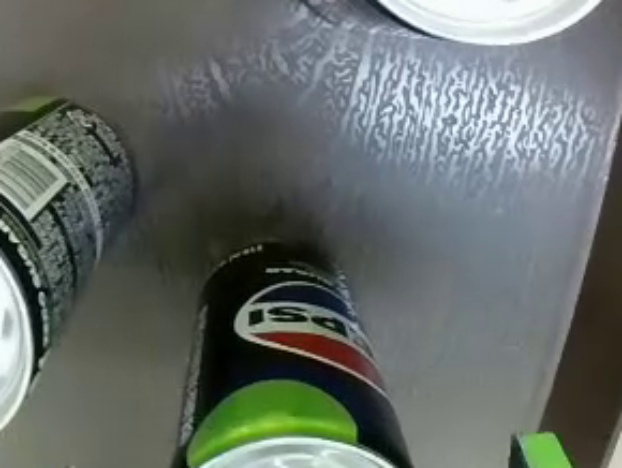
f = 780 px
How much larger is the depth of the spot at pixel (254, 226) than that of the spot at pixel (22, 378) in cm? Round it. -> Approx. 12 cm
Find the distance between the spot at pixel (425, 241) and the camera. [cm] Round it. -> Approx. 25 cm
In this picture, how far from the camera is the spot at pixel (539, 179) in cm? Round it. -> Approx. 24 cm
Quick one: depth of the spot at pixel (256, 209) in cm? Round it. -> Approx. 24 cm
